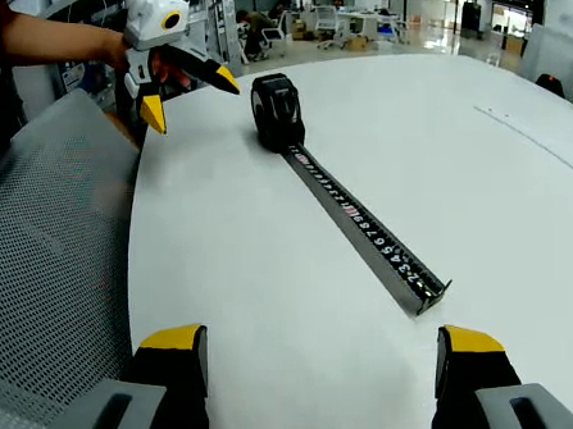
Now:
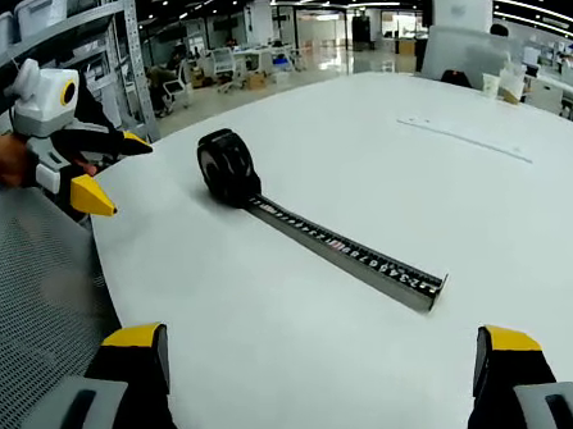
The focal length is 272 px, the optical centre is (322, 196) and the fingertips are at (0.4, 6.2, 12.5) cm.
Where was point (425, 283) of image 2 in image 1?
[424, 282]
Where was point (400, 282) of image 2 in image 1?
[398, 271]
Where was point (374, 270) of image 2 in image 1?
[377, 249]
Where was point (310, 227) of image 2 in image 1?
[334, 186]
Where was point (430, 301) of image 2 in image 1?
[420, 305]
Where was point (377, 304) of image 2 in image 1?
[370, 288]
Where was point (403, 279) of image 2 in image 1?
[402, 269]
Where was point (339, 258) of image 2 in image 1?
[348, 225]
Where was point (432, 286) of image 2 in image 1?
[430, 288]
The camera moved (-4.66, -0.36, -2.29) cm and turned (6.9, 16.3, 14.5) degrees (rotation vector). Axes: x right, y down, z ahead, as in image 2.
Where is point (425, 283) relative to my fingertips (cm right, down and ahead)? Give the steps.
Match in image 1: (424, 282)
Lens distortion: large, but it mostly cancels out here
Without the rotation = (424, 282) rotated by (-6.9, -16.3, -14.5) degrees = (366, 293)
Parallax in x = 366 - 425 = -59 px
Pixels from centre = 366 - 322 = 44 px
Depth = (focal length * move right - pixels from centre * move ahead) / parallax = (272 * (-4.66) - 44 * (-2.29)) / (-59) = (-1267.52 - (-100.76)) / (-59) = -1166.76 / (-59) = 19.8 cm
Right of the camera: about 8.2 cm
Down from the camera: about 7.0 cm
Offset = (right, down, depth) - fingertips = (8.2, 7.0, 19.8) - (0.4, 6.2, 12.5) = (7.8, 0.8, 7.3) cm
Between the fingers? no
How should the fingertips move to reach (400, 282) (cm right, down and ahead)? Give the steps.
Match in image 1: (398, 271)
Lens distortion: small
Without the rotation = (398, 271) rotated by (-6.9, -16.3, -14.5) degrees = (341, 291)
Parallax in x = 341 - 400 = -59 px
Pixels from centre = 341 - 322 = 19 px
Depth = (focal length * move right - pixels from centre * move ahead) / parallax = (272 * (-4.66) - 19 * (-2.29)) / (-59) = (-1267.52 - (-43.51)) / (-59) = -1224.01 / (-59) = 20.7 cm
Right of the camera: about 6.4 cm
Down from the camera: about 7.1 cm
Offset = (right, down, depth) - fingertips = (6.4, 7.1, 20.7) - (0.4, 6.2, 12.5) = (6.0, 0.9, 8.2) cm
Between the fingers? no
